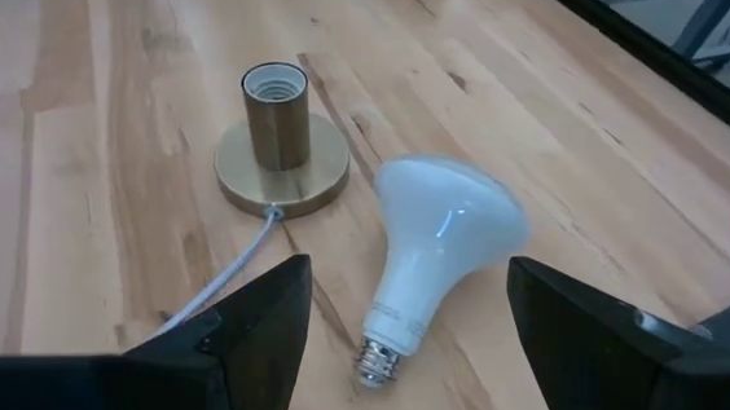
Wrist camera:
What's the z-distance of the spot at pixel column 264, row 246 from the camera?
Approximately 27.5 cm.
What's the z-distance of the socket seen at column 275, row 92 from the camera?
Approximately 25.3 cm.
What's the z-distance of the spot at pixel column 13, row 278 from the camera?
Approximately 24.8 cm.
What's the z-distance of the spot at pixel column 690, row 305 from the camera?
Approximately 27.0 cm.
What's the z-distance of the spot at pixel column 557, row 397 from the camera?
Approximately 8.4 cm.
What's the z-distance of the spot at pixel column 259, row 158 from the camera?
Approximately 29.1 cm.
